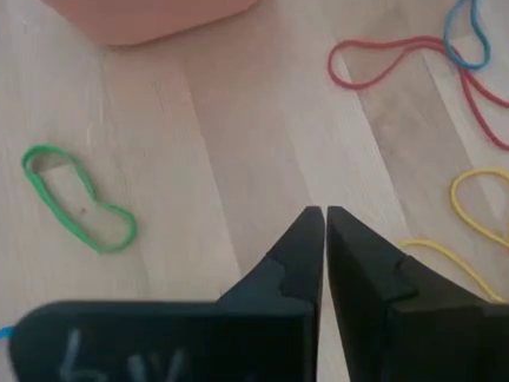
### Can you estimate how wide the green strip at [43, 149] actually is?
Approximately 2.5 centimetres

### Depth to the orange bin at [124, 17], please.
Approximately 19.6 centimetres

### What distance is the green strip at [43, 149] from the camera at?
Approximately 21.2 centimetres

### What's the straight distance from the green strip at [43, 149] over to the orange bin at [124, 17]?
Approximately 8.6 centimetres

